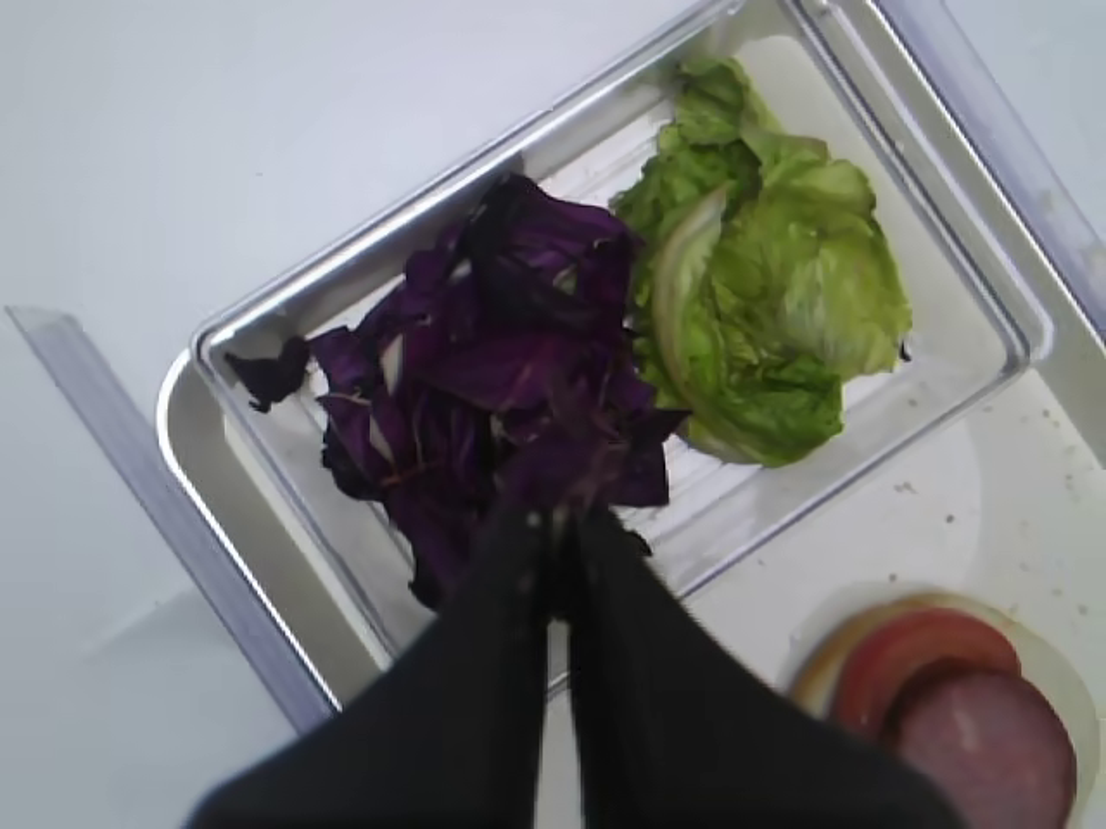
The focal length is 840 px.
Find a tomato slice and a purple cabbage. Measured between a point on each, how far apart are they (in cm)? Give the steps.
Tomato slice: at (930, 639), depth ≈ 25.5 cm
Purple cabbage: at (486, 387), depth ≈ 23.8 cm
Difference across the image ≈ 15.1 cm
Depth difference = 25.5 − 23.8 = 1.7 cm
Straight-line distance = √(difference across the image² + depth difference²) = √(15.1² + 1.7²) = 15.2 cm
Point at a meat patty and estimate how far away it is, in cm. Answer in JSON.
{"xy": [980, 733], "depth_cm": 24.5}
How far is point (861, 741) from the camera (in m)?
0.063
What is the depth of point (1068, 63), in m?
0.286
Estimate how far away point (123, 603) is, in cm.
26.7
